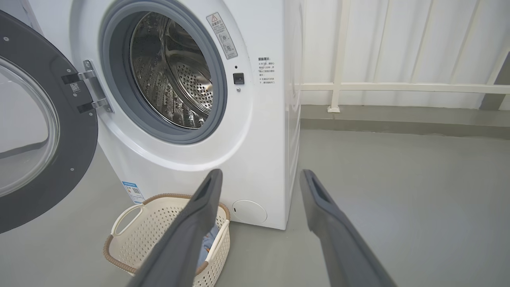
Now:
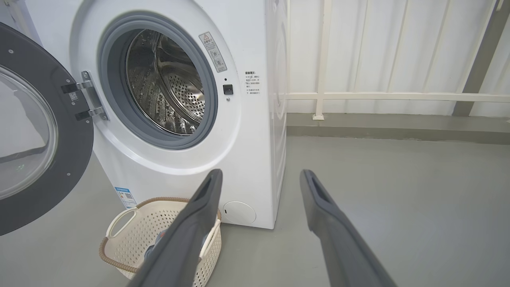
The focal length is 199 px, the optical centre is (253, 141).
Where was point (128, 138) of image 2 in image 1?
[134, 131]
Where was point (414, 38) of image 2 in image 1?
[442, 24]
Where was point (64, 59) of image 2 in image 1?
[65, 47]
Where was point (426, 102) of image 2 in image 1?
[451, 94]
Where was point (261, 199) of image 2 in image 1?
[274, 198]
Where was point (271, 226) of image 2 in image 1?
[283, 227]
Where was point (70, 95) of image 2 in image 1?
[71, 85]
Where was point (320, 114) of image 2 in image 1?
[335, 106]
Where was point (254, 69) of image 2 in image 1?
[268, 55]
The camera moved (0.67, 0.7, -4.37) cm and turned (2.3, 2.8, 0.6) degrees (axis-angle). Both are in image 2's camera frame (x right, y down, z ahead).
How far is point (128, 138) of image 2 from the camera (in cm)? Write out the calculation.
In image 1: (134, 131)
Lens distortion: small
Without the rotation = (134, 131) rotated by (-2.3, -2.8, -0.6) degrees = (120, 140)
Shift in x = 120 − 128 = -8 px, too small to triangulate
Depth by eye ≈ 57.2 cm
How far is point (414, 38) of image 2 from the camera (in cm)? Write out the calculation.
In image 1: (442, 24)
Lens distortion: too large to triangulate
Depth by eye ≈ 95.8 cm
